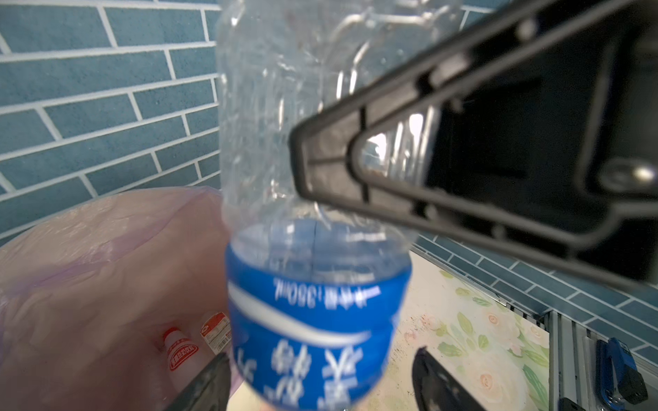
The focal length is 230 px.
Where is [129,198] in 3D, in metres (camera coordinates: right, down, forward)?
(-0.249, -0.009, 0.284)

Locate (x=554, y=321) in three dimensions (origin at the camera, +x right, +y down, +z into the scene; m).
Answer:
(0.564, 0.272, 0.587)

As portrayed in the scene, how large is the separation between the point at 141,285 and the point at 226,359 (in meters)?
0.361

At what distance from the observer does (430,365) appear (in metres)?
0.078

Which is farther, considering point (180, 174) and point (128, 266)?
point (180, 174)

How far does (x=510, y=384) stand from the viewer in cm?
46.2

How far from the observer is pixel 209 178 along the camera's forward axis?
1.570 ft

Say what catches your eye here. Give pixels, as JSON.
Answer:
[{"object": "blue-labelled bottle", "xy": [313, 323]}]

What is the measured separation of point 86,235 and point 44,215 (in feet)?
0.304

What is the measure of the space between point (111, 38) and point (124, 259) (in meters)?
0.255

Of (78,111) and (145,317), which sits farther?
(145,317)

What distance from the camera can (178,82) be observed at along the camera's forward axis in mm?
365

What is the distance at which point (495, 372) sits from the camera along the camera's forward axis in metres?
0.474

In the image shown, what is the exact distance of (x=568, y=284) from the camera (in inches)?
22.21

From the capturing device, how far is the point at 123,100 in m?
0.317

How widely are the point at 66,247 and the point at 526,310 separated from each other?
3.148ft

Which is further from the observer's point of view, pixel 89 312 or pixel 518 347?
pixel 518 347

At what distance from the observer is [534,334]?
0.553 metres
